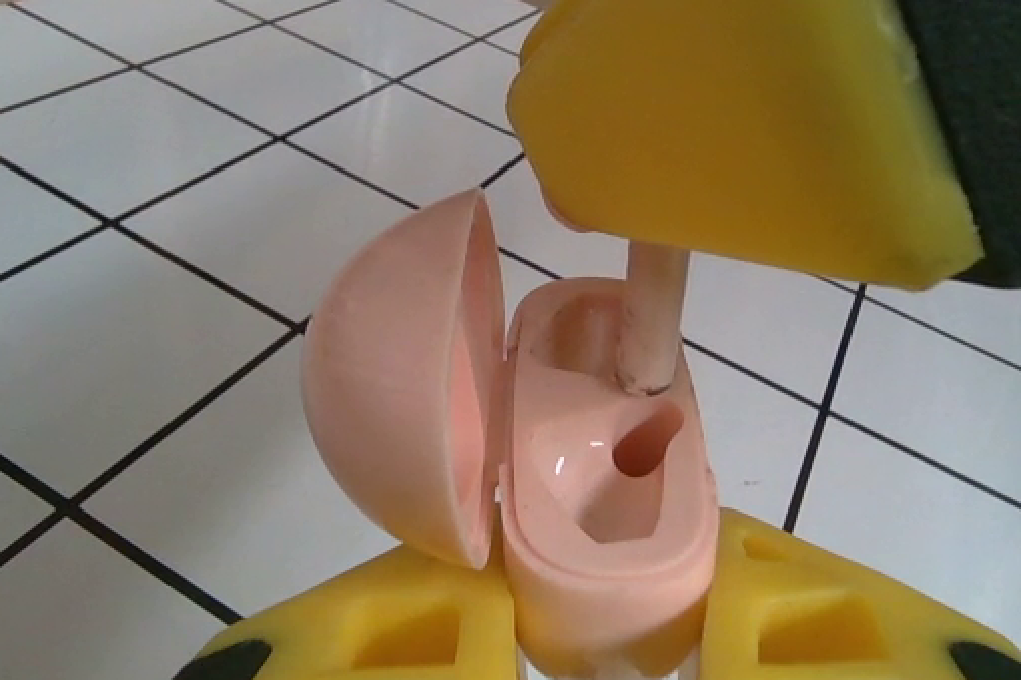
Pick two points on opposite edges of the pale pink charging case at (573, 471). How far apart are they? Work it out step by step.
True span ~ 4.4 cm
Endpoints: (346, 265), (704, 589)
Span in pixels = sqrt((704 - 346)**2 + (589 - 265)**2) = 483 px
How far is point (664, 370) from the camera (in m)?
0.087
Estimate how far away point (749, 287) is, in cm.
40.4
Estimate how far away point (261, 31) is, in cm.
49.7
